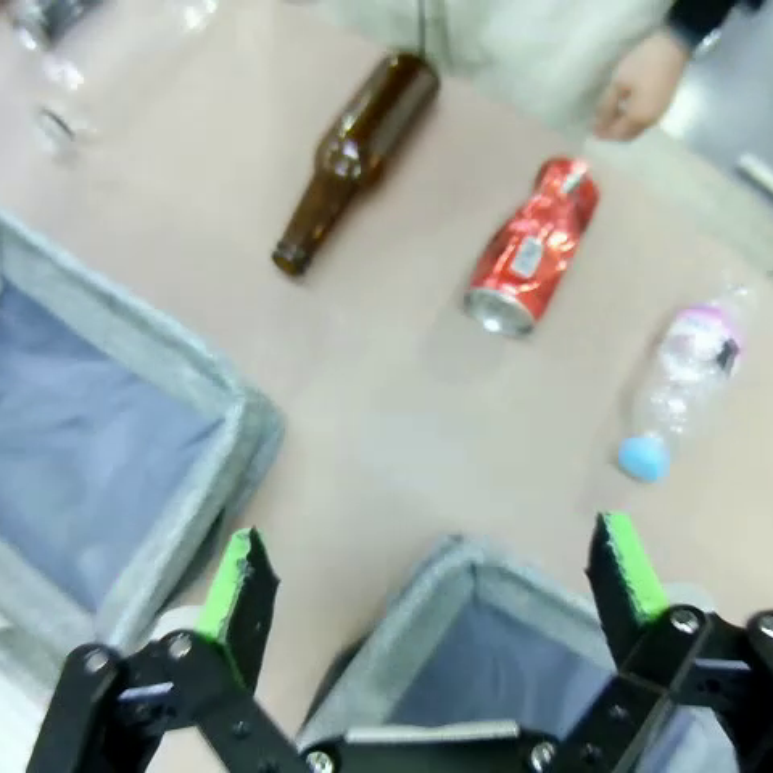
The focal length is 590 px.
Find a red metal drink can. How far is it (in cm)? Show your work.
Position in the image: (525, 261)
Endpoints: (501, 227), (569, 262)
Size in pixels = sqrt((569 - 501)^2 + (262 - 227)^2) = 76 px
Actual size: about 5.0 cm
Depth = focal length * actual size / size in pixels = 590 * 5.0 / 76 = 38.8 cm
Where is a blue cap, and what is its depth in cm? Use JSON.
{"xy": [643, 458], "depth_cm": 35.7}
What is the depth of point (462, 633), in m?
0.351
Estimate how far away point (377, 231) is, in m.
0.410
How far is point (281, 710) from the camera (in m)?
0.334
